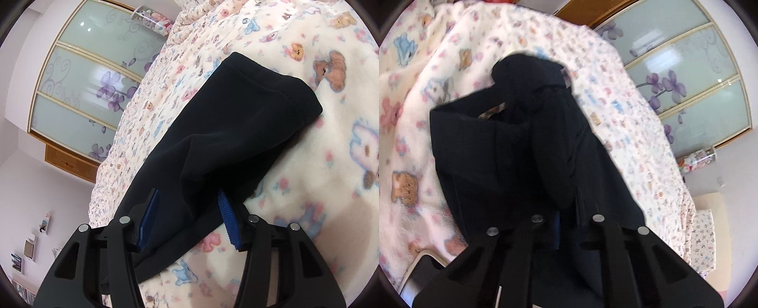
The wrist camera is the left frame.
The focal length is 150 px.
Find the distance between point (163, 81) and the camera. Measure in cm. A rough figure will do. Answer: About 43 cm
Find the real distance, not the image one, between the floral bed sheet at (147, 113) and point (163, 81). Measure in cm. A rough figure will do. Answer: About 12 cm
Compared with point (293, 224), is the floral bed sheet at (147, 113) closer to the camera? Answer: Nope
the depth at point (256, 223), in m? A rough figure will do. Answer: About 0.06 m
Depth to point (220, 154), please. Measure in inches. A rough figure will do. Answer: About 4 in
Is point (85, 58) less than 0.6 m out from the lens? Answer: Nope
